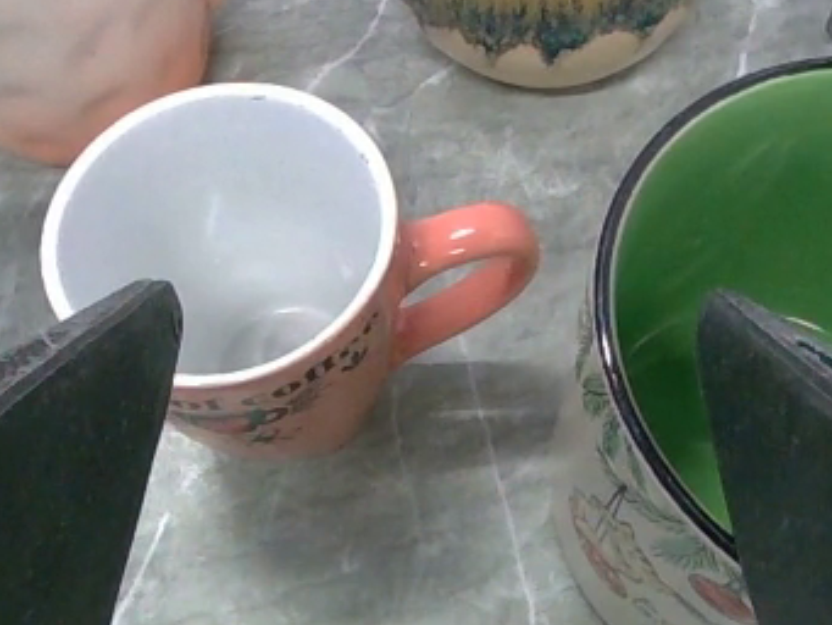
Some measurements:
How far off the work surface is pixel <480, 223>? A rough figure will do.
approx. 0.07 m

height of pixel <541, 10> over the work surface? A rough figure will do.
approx. 0.06 m

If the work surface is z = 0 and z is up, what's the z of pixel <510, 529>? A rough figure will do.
approx. 0.00 m

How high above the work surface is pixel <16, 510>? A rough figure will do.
approx. 0.15 m

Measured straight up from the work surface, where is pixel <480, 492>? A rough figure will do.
approx. 0.00 m

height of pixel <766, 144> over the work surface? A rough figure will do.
approx. 0.09 m

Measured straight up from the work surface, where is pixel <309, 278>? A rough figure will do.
approx. 0.02 m

